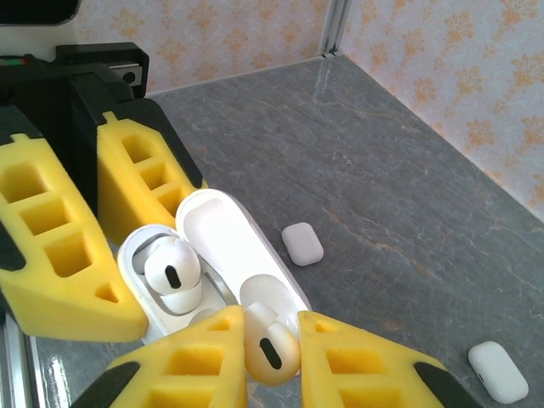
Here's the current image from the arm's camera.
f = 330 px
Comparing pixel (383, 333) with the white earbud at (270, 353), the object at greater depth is pixel (383, 333).
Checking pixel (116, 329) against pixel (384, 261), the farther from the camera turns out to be pixel (384, 261).
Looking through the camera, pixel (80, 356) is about 34.5 cm away.
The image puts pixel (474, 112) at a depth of 59.8 cm.
